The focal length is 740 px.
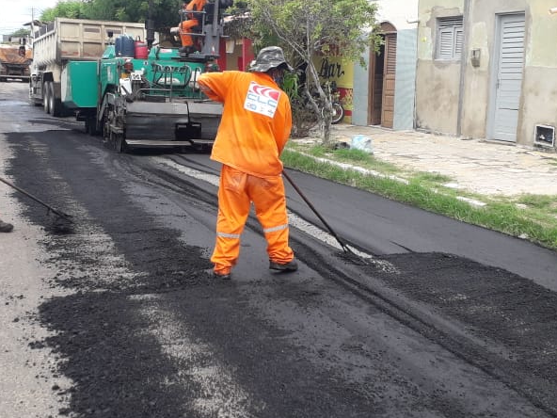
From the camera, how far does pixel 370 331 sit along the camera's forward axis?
13.7ft

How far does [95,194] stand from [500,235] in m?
4.22

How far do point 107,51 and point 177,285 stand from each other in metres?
10.5

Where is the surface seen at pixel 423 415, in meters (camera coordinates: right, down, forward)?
(0.62, 0.89, 3.23)

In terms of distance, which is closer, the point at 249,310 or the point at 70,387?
the point at 70,387

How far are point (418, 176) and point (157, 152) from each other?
450 cm

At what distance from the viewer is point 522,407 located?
3.35 m

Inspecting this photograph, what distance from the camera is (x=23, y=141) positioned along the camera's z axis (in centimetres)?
1302

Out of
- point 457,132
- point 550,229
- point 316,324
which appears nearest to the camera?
point 316,324

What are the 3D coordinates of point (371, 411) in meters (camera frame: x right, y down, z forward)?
(0.40, 0.87, 3.23)

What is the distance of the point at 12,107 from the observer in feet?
70.9

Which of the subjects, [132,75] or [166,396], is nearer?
[166,396]

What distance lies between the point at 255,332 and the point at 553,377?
5.01ft

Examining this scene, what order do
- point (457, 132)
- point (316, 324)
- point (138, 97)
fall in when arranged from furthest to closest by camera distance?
1. point (457, 132)
2. point (138, 97)
3. point (316, 324)

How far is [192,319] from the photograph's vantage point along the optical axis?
168 inches

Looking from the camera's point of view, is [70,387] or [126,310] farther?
[126,310]

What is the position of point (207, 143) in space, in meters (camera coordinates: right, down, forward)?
(-1.15, -1.06, 12.01)

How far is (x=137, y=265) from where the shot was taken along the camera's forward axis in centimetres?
535

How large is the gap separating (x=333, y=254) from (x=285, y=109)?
1.23m

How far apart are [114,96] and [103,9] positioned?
14.8 meters

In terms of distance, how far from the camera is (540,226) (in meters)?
6.73

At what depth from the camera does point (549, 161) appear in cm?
1104

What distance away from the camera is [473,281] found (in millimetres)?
5215
